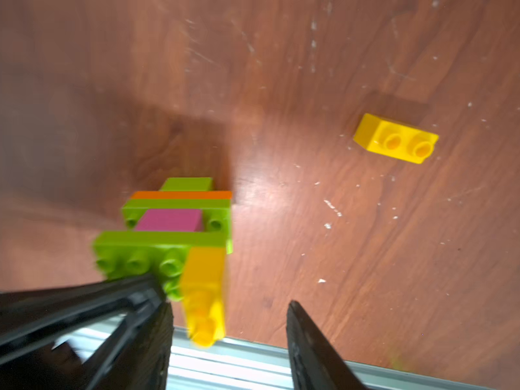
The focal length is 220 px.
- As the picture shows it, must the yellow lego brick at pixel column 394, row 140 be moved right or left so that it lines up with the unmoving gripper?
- Left
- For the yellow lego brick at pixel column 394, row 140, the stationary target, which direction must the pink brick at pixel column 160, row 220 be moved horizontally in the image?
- Right
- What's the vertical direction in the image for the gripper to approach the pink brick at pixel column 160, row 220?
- Up
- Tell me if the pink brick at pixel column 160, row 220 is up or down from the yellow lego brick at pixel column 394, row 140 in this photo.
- Down
